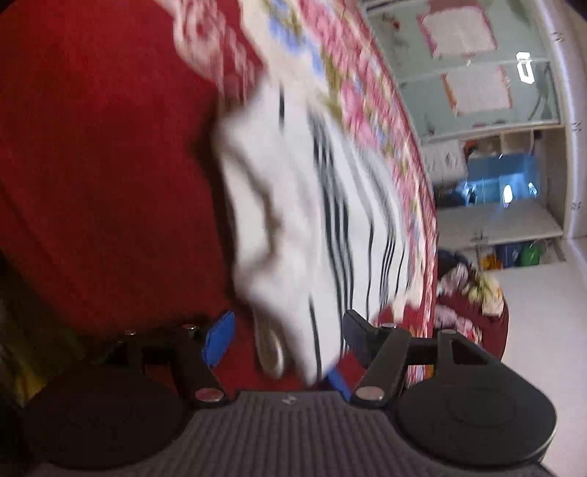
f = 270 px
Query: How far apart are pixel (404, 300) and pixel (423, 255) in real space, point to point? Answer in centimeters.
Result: approximately 40.5 centimeters
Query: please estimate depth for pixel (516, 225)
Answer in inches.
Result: approximately 88.5 inches
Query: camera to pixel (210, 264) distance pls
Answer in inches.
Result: approximately 6.5 inches
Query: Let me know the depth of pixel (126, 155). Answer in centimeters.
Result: approximately 12.1 centimeters
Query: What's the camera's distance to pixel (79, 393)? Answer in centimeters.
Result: approximately 4.8 centimeters
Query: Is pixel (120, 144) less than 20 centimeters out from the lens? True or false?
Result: true
